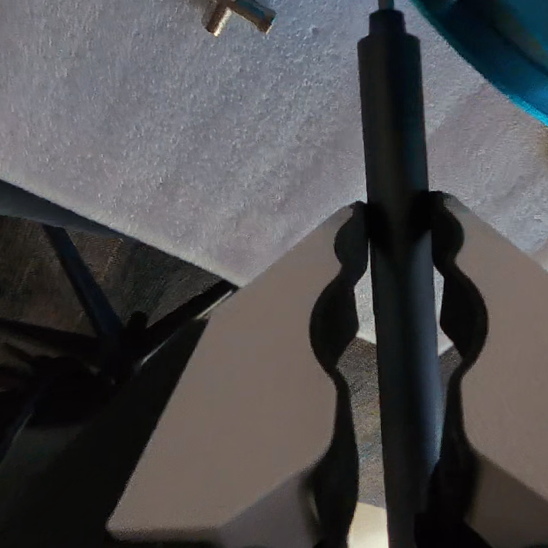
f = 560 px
Does pixel (21, 301) or pixel (361, 329) sit farther from the camera?
pixel (21, 301)
Work out how far pixel (452, 60) is from pixel (306, 37). Give it in centimeters.
5.6
For this photo, is pixel (452, 60) or pixel (122, 318) closer to the camera?
pixel (452, 60)
Pick the farther one: pixel (277, 299) or pixel (306, 37).
pixel (306, 37)
What depth would a depth sensor at the camera report for pixel (236, 236)? Give it in centimeters.
28.2
